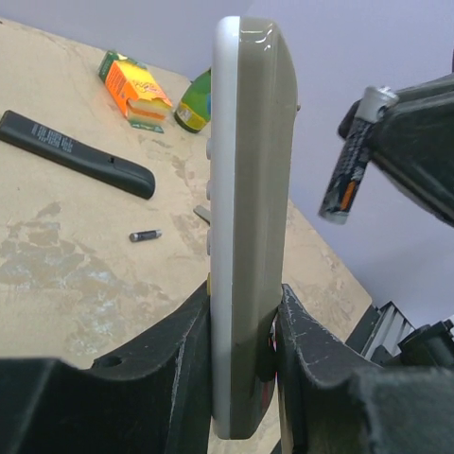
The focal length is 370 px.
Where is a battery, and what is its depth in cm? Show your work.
Position in the image: (355, 156)
Edges: (327, 219), (385, 87)
Span in the image = √((385 − 327)² + (219 − 87)²) = 144 px
True span ≈ 4.3 cm
Depth = focal length × true span / span in the image = 370 × 4.3 / 144 = 11.0 cm
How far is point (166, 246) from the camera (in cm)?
46.2
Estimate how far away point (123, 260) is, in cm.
39.9
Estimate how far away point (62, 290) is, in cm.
33.0
